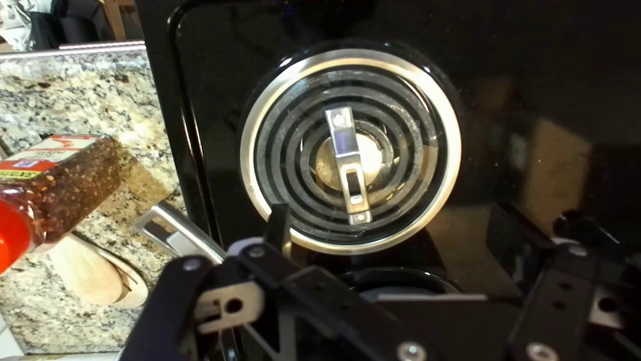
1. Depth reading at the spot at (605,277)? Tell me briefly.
It's roughly 10.8 cm from the lens.
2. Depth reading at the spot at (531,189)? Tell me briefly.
It's roughly 33.2 cm from the lens.
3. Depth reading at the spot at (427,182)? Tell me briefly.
It's roughly 30.9 cm from the lens.
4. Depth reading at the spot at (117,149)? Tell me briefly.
It's roughly 36.3 cm from the lens.
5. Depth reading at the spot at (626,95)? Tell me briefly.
It's roughly 29.6 cm from the lens.
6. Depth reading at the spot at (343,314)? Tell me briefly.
It's roughly 8.3 cm from the lens.
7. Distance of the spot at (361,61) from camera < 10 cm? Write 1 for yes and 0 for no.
0
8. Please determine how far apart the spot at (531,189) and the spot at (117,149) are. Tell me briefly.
Estimated: 39.3 cm.
